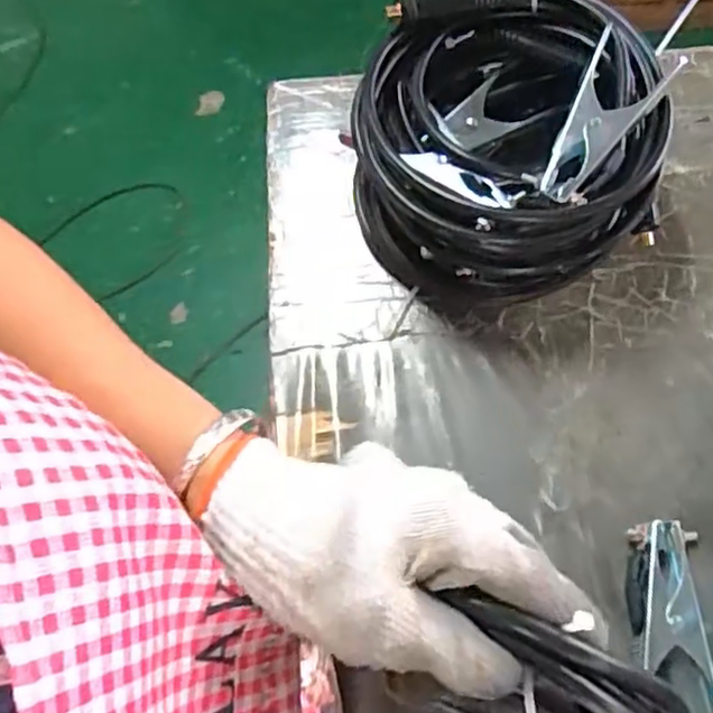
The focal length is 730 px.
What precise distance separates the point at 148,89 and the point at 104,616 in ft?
5.516

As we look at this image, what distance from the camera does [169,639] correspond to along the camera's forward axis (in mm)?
263

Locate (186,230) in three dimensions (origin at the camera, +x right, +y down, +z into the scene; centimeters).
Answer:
(-32.6, -25.5, 149.3)

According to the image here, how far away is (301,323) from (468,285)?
126mm

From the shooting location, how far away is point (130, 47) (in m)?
1.765

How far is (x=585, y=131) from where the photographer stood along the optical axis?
0.416m

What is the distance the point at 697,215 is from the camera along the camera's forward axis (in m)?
0.530

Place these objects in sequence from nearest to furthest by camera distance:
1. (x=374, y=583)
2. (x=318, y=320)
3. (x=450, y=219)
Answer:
(x=374, y=583) < (x=450, y=219) < (x=318, y=320)

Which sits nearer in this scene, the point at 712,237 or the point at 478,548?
the point at 478,548

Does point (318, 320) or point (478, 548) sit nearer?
point (478, 548)

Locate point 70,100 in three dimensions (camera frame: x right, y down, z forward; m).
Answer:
(-0.645, -0.593, 1.733)

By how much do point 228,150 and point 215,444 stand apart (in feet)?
4.397

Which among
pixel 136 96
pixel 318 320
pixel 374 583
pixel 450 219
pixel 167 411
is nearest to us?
pixel 374 583

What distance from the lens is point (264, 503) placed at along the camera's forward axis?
28.6 centimetres

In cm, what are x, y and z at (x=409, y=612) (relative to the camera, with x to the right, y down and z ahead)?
(2.1, 8.9, 27.5)

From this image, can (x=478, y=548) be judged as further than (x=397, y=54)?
No

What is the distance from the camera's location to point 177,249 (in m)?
1.452

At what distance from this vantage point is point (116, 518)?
242mm

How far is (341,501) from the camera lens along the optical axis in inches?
11.36

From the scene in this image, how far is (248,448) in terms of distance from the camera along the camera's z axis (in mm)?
301

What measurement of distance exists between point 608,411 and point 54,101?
5.378 ft

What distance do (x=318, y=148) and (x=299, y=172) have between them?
2.6 centimetres
